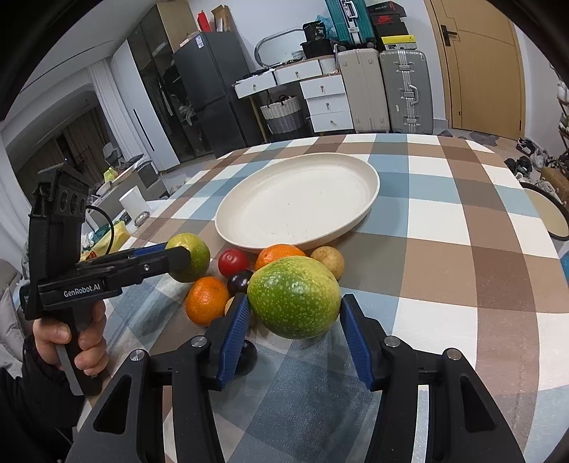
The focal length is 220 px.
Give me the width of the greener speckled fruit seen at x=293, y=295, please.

4.7 centimetres

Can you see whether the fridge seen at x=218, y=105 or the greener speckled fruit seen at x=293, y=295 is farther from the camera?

the fridge

